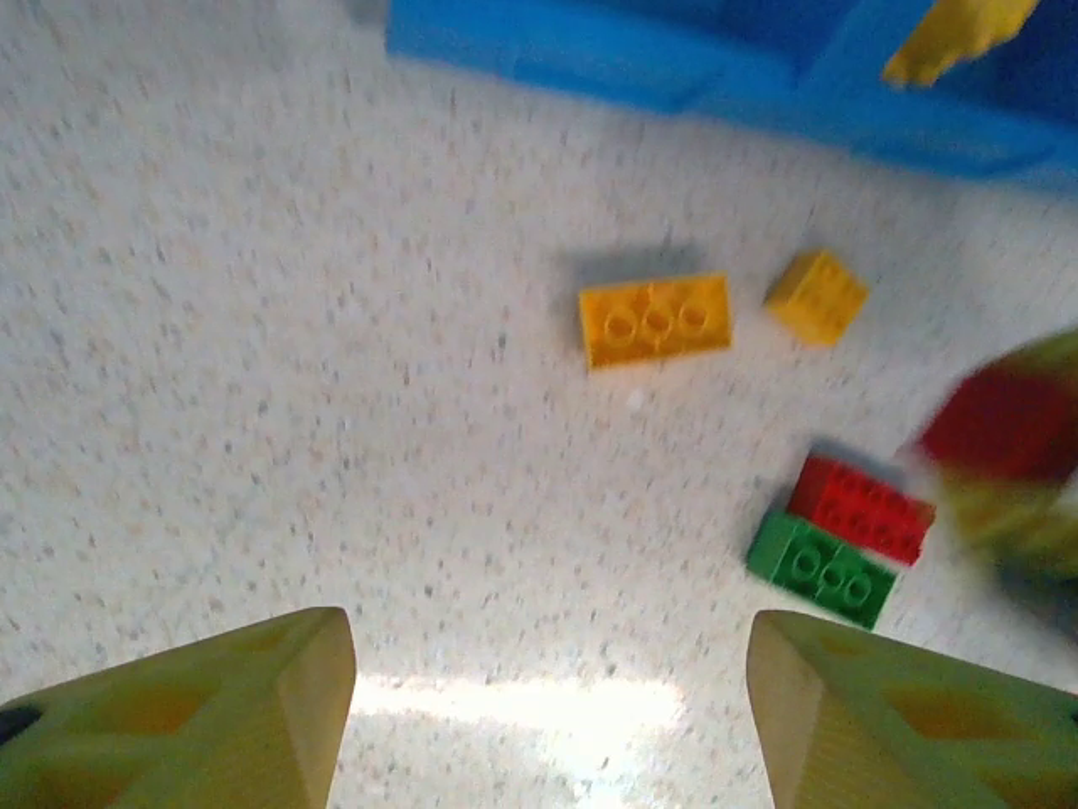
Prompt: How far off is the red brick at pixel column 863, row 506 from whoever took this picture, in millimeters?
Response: 297 mm, roughly.

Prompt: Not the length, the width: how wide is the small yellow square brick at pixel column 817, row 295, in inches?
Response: The small yellow square brick at pixel column 817, row 295: about 1.5 in.

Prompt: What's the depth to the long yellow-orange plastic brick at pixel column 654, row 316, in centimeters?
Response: Somewhere near 26.4 cm.

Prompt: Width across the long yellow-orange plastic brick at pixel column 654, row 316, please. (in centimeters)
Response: About 3.1 cm, judging by the image.

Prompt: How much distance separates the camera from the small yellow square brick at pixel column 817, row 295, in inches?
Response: About 11.1 in from the camera.

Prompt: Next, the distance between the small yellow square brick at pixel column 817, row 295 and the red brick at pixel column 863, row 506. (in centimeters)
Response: It's about 9.8 cm.

